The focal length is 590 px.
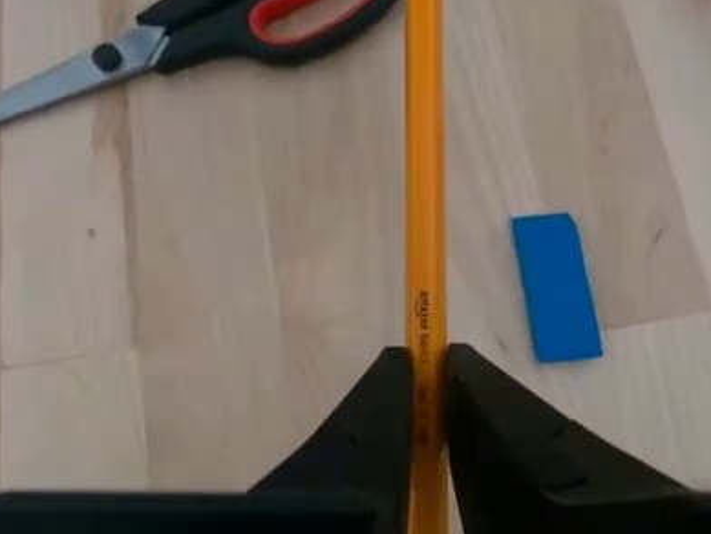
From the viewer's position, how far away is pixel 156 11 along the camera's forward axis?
0.715 ft

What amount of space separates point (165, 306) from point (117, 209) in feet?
0.13

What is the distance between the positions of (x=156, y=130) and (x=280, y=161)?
0.155 feet

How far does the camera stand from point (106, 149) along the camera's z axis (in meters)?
0.21

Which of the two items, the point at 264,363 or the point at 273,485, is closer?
the point at 273,485

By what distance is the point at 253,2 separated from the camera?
0.22 meters

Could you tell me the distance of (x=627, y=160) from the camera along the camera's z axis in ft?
0.67

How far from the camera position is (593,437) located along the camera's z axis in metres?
0.07

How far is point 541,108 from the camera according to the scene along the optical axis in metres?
0.21

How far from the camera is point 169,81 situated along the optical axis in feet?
0.72

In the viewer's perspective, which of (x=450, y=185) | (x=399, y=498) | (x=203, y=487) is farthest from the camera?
(x=450, y=185)

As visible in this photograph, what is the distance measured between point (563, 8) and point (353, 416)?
20.1 centimetres

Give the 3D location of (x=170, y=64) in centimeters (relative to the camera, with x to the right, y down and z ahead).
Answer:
(-6.7, -7.4, 21.6)

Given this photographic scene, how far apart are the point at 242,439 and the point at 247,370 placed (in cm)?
2.2

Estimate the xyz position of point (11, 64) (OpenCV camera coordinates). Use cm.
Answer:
(-12.9, -7.6, 22.4)

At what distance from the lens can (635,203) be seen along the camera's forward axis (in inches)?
7.87

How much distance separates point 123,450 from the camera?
0.19 metres

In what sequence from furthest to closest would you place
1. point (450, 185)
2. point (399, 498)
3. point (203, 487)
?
point (450, 185), point (203, 487), point (399, 498)

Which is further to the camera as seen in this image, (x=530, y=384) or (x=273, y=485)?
(x=530, y=384)

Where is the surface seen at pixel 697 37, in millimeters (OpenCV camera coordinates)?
(126, -85, 215)

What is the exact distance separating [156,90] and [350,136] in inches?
2.91

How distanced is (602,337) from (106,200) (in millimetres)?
174

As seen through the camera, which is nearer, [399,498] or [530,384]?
[399,498]
